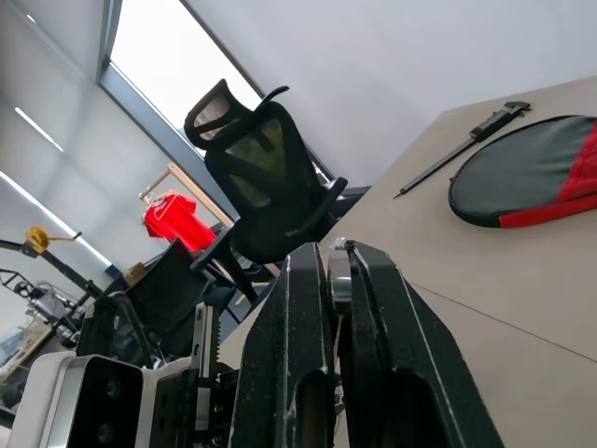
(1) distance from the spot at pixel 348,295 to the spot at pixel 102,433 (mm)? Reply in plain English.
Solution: The real-world distance between the spot at pixel 348,295 and the spot at pixel 102,433 is approximately 118 millimetres.
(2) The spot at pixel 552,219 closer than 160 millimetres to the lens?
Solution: no
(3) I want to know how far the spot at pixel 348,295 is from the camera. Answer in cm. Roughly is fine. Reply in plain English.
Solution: In camera coordinates, the spot at pixel 348,295 has a depth of 7 centimetres.
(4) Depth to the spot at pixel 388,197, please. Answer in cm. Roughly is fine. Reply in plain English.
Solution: Seen from the camera, the spot at pixel 388,197 lies at a depth of 65 centimetres.
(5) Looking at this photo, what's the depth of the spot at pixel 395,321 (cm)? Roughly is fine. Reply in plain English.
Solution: Along the camera's viewing axis, the spot at pixel 395,321 is 6 centimetres out.
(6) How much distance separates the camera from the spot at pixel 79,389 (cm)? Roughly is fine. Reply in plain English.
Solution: The range from the camera to the spot at pixel 79,389 is 13 centimetres.
